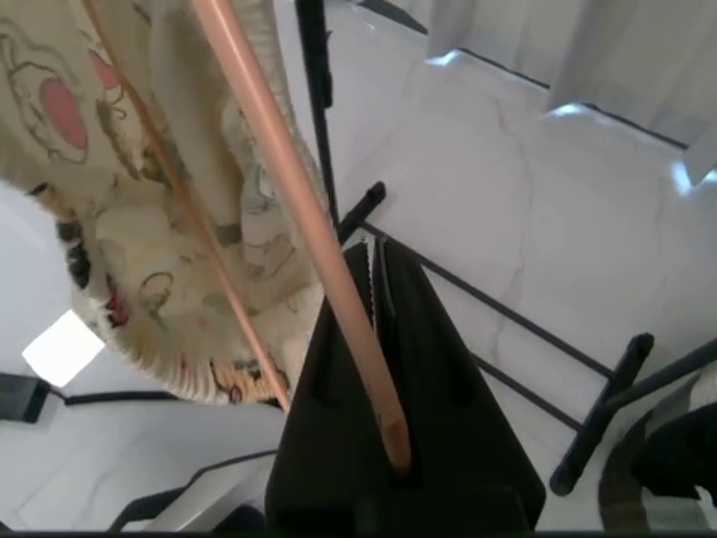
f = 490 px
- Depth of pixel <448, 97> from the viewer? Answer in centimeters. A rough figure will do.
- approximately 148 cm
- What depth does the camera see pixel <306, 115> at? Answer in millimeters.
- approximately 1451 mm
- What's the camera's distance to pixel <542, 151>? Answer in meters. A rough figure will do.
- approximately 1.38 m
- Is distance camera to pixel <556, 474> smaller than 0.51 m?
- no
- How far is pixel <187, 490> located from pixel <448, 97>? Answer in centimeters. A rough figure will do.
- approximately 126 cm
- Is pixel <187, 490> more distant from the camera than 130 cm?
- no
